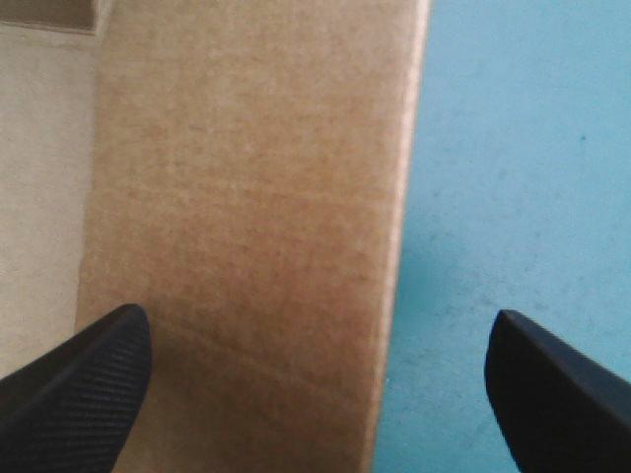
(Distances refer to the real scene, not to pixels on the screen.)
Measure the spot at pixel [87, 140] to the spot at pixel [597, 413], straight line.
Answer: Approximately 19.8 centimeters.
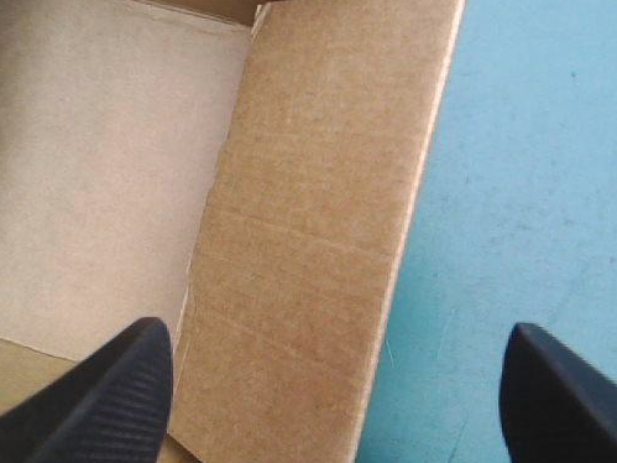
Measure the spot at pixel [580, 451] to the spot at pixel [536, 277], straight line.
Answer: Approximately 20.9 centimeters.
